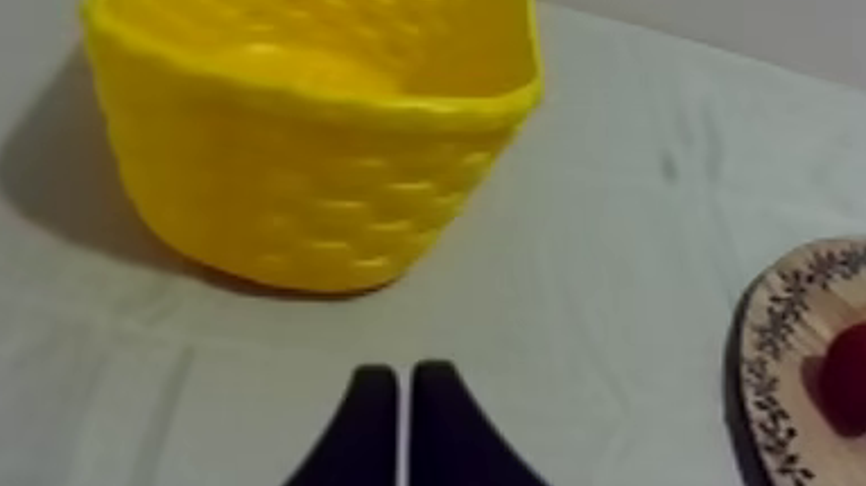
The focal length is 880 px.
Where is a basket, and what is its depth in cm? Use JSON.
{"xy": [310, 12], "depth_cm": 52.7}
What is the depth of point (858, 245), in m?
0.49
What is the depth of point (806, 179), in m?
0.56
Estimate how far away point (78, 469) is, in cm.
29.8
